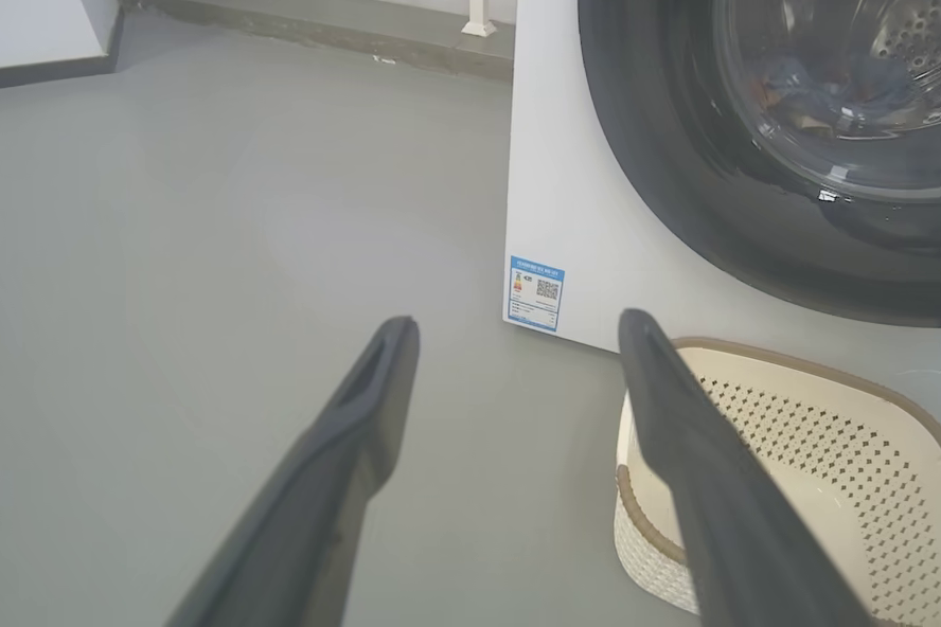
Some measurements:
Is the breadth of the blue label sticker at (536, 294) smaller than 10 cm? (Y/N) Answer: Y
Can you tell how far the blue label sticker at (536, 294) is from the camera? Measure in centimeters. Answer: 62.4 cm
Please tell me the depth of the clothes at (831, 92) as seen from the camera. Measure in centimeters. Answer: 44.1 cm
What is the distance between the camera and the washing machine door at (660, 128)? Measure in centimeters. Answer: 41.9 cm
